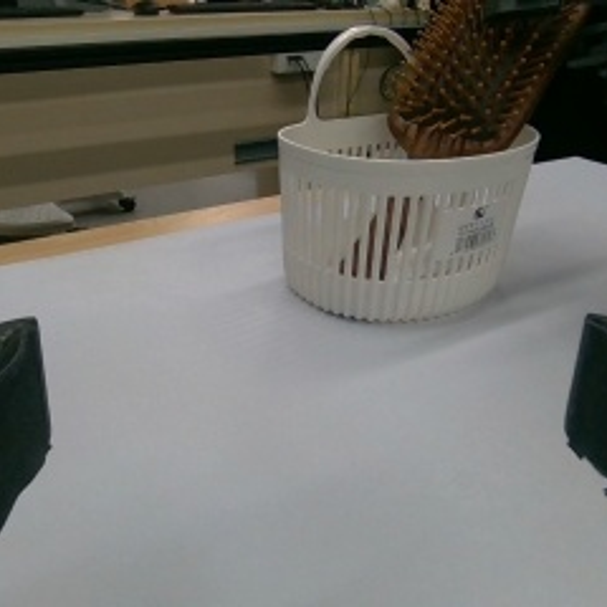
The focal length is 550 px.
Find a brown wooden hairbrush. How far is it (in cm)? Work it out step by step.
Pixel: (476, 74)
Opposite edges: (420, 33), (538, 103)
Span in pixels = sqrt((538 - 420)**2 + (103 - 33)**2) = 137 px
Real span ~ 8.3 cm
Distance = focal length * real span / span in pixels = 550 * 8.3 / 137 = 33.3 cm
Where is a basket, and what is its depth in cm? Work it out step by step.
Pixel: (398, 223)
Opposite edges: (280, 148), (516, 214)
Span in pixels = sqrt((516 - 280)**2 + (214 - 148)**2) = 245 px
Real span ~ 14.3 cm
Distance = focal length * real span / span in pixels = 550 * 14.3 / 245 = 32.1 cm
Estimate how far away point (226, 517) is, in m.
0.213
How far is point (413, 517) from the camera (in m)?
0.212
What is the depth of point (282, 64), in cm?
149.8
